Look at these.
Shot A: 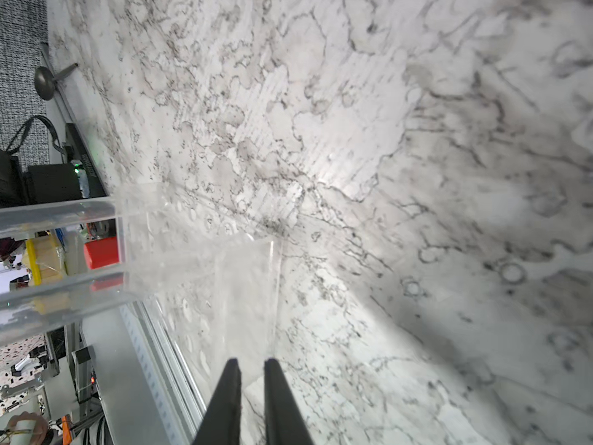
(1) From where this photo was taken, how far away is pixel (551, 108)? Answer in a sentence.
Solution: The distance between the camera and pixel (551, 108) comes out to 7.6 centimeters.
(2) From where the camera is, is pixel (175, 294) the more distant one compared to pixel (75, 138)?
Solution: no
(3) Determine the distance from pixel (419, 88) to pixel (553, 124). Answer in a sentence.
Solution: The actual distance between pixel (419, 88) and pixel (553, 124) is close to 3.2 centimeters.
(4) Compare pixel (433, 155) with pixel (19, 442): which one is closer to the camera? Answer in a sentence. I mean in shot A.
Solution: Comparing how far pixel (433, 155) and pixel (19, 442) are from the camera, the nearer is pixel (433, 155).
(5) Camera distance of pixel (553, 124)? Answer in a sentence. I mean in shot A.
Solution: Pixel (553, 124) appears at a camera distance of 7.6 centimeters.
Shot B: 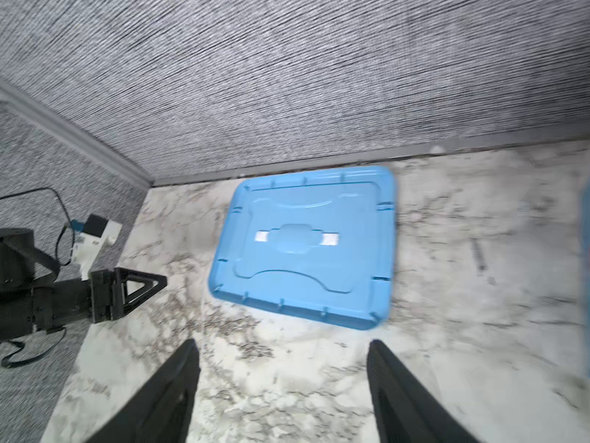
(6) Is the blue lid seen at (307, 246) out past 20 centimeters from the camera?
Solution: yes
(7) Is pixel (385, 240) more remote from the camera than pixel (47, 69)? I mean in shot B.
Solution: no
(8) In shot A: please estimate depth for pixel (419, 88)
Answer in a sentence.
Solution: Measured from the camera, pixel (419, 88) is 9.1 centimeters away.
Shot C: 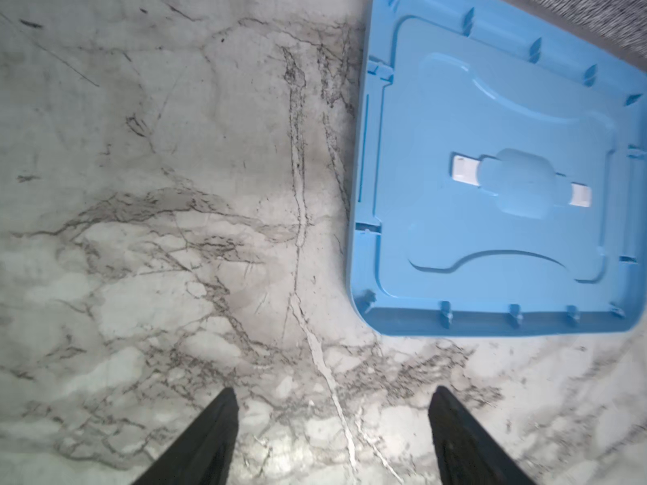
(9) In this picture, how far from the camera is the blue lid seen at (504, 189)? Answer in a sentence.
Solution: The picture puts the blue lid seen at (504, 189) at a depth of 22.9 centimeters.
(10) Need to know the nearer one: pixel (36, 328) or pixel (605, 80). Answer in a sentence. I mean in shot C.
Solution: Between pixel (36, 328) and pixel (605, 80), the one that comes first in depth is pixel (36, 328).
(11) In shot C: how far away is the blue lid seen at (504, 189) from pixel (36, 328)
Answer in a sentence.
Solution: The distance of pixel (36, 328) from the blue lid seen at (504, 189) is about 32.9 centimeters.
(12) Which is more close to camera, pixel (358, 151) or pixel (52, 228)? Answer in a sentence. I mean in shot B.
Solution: In the comparison between pixel (358, 151) and pixel (52, 228), the closer to the camera is pixel (358, 151).
